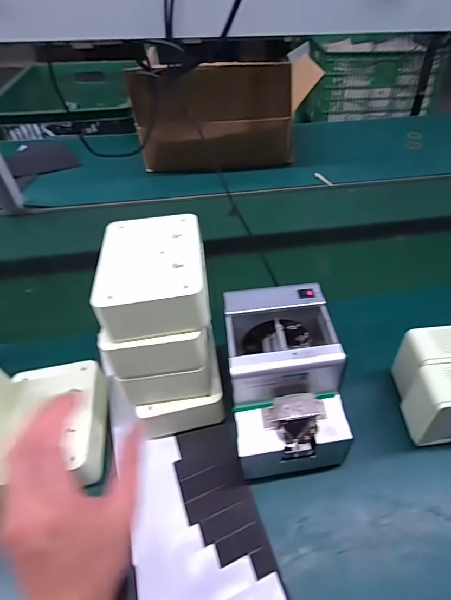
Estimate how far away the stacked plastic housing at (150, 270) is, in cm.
39.6
